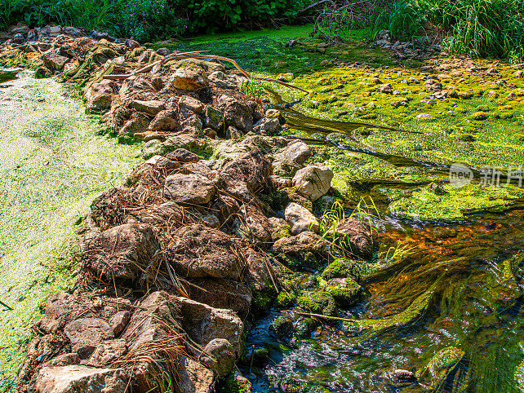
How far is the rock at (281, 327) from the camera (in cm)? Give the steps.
Endpoints: (269, 327), (293, 327)
Real size ≈ 11.2 cm
Size in pixels = 293 - 269 = 24 px
Focal length ≈ 450 px
Depth = focal length × real size / size in pixels = 450 × 11.2 / 24 = 210.0 cm
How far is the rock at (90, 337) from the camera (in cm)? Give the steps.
Endpoints: (71, 351), (107, 322)
Real size ≈ 17.6 cm
Size in pixels = √((107 - 71)² + (351 - 322)²) = 46 px
Depth = focal length × real size / size in pixels = 450 × 17.6 / 46 = 172.2 cm
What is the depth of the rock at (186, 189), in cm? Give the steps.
Endpoints: (164, 185), (214, 191)
Real size ≈ 28.4 cm
Size in pixels = √((214 - 164)² + (191 - 185)²) = 50 px
Depth = focal length × real size / size in pixels = 450 × 28.4 / 50 = 255.6 cm
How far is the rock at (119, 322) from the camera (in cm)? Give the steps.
Endpoints: (130, 312), (113, 335)
Real size ≈ 11.3 cm
Size in pixels = √((130 - 113)² + (335 - 312)²) = 29 px
Depth = focal length × real size / size in pixels = 450 × 11.3 / 29 = 175.3 cm
